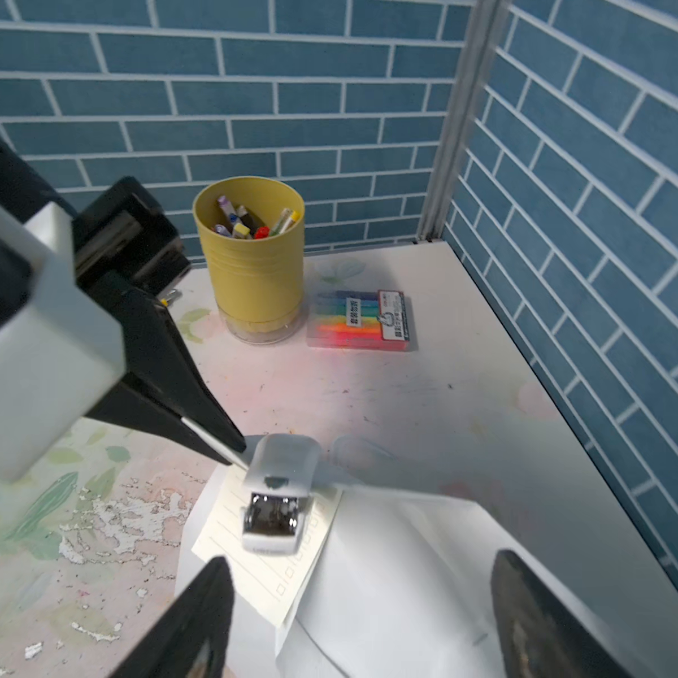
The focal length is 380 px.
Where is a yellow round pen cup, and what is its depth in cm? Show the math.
Pixel: (254, 269)
Opposite edges: (206, 259), (302, 259)
Apparent size = 302 - 206 = 96 px
Real size ~ 10.5 cm
Depth = focal length * real size / apparent size = 380 * 10.5 / 96 = 41.6 cm
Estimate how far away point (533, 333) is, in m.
0.54
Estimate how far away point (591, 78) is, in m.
0.40
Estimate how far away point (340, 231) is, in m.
0.70
